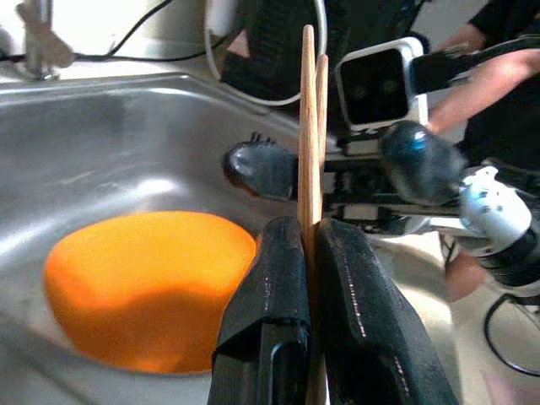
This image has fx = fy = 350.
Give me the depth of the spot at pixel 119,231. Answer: 37.5 cm
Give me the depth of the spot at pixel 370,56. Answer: 19.8 cm
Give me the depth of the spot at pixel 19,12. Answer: 32.6 cm
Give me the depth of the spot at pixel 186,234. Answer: 41.5 cm
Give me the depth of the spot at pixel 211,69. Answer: 66.1 cm
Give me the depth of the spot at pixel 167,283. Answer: 34.6 cm
